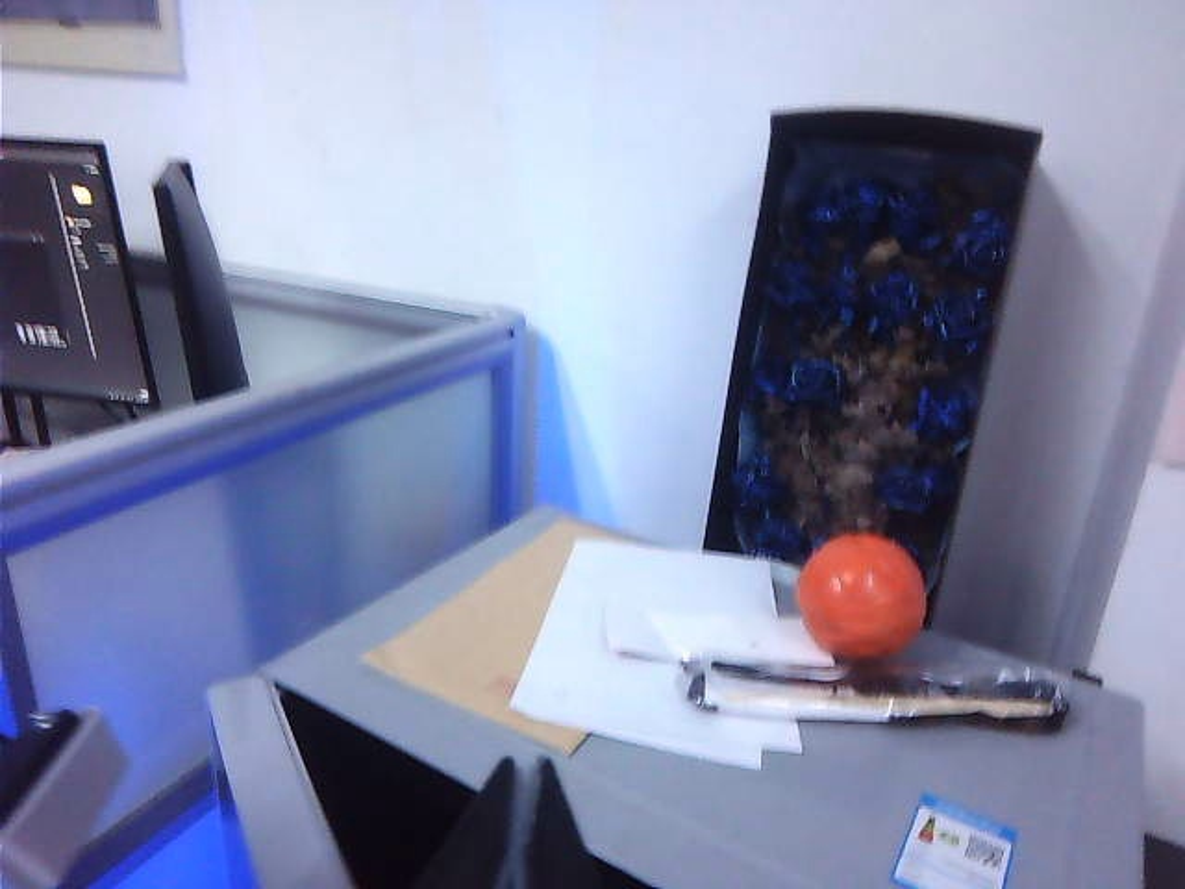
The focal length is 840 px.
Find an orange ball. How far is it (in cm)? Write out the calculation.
Location: (861, 595)
Edges: (799, 604), (924, 588)
Size in the image = sqrt((924 - 799)**2 + (604 - 588)**2) = 126 px
Actual size ~ 7.4 cm
Distance = focal length * actual size / size in the image = 840 * 7.4 / 126 = 49.3 cm
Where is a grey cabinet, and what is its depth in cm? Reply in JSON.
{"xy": [1039, 788], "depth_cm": 43.8}
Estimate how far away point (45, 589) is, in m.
0.53
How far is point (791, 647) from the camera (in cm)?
53.8
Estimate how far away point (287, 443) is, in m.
0.68
